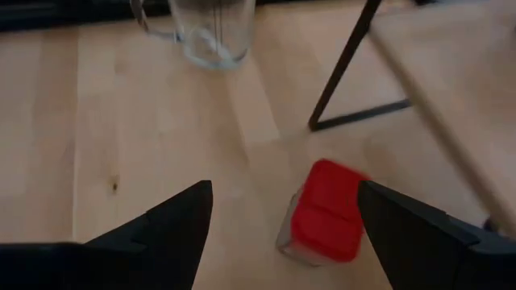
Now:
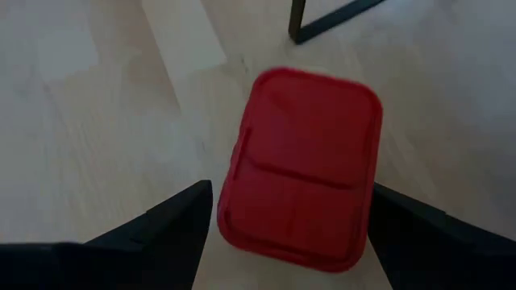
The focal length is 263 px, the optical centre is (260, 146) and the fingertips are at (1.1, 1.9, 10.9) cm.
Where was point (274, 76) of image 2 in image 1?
[324, 165]
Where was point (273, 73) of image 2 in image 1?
[324, 163]
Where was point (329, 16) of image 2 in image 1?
[342, 118]
